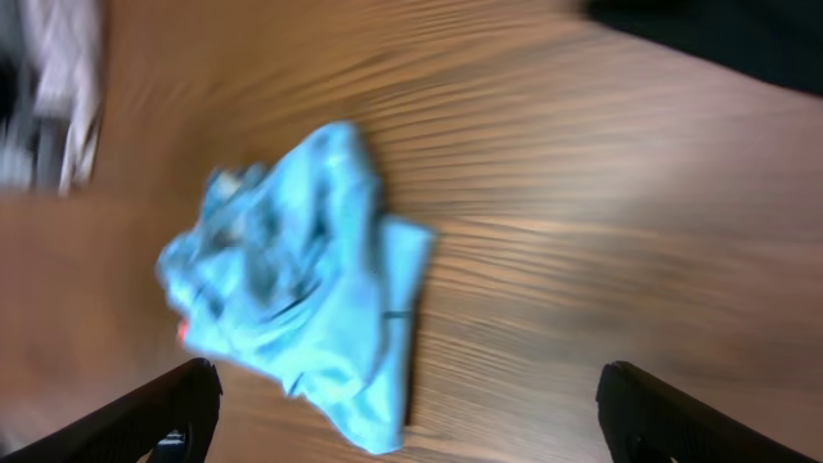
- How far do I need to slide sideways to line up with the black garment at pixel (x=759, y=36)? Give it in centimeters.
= right 17.2
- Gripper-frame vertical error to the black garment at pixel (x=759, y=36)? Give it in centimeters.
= up 7.3
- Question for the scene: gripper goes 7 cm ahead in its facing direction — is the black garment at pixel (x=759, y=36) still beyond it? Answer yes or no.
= Yes.
